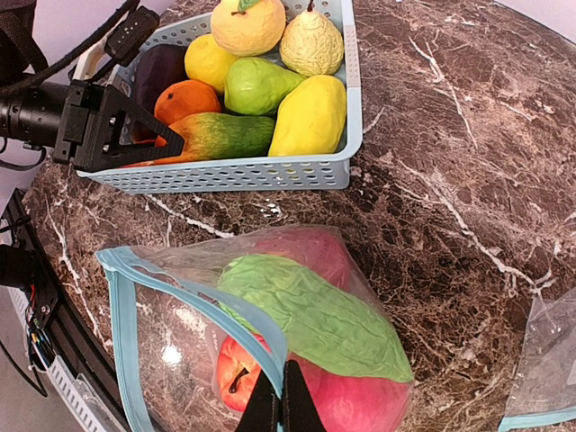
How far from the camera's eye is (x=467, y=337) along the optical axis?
0.220m

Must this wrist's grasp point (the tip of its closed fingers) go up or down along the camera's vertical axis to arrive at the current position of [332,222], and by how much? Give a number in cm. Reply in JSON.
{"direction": "up", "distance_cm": 4.6}

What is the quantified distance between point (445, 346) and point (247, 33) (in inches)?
13.06

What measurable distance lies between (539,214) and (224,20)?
356mm

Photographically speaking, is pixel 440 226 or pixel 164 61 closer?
pixel 440 226

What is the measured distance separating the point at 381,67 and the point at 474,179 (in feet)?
0.544

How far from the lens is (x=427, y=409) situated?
21.1 centimetres

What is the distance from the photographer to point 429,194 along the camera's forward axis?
0.870 feet

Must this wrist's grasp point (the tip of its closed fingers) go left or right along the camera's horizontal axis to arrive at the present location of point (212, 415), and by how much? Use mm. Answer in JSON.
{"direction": "left", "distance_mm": 66}

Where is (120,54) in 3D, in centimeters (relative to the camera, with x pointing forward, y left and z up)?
(20.7, 13.2, 13.4)

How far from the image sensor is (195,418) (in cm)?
26.0

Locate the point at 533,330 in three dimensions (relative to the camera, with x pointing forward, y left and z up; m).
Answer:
(0.187, -0.215, -0.097)

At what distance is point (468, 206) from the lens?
0.251 m

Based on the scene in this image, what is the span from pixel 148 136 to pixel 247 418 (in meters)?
0.288

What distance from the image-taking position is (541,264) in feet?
0.706

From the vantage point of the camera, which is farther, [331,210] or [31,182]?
[31,182]

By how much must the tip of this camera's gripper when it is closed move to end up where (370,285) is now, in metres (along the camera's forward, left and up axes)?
(0.164, -0.079, -0.008)

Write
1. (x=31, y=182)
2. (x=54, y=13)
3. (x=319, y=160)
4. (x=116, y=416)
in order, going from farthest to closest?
(x=31, y=182)
(x=54, y=13)
(x=116, y=416)
(x=319, y=160)

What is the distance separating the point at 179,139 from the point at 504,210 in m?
0.303

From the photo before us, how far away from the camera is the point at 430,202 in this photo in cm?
26.3

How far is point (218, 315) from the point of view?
8.9 cm

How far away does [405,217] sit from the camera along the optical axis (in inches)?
10.47

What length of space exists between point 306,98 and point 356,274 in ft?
0.523

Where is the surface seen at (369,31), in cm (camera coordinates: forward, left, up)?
(33.8, -11.6, 23.8)

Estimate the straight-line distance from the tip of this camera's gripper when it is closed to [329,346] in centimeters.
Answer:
4.4

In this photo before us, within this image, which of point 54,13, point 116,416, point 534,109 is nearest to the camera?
point 534,109

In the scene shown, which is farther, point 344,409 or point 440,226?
point 440,226
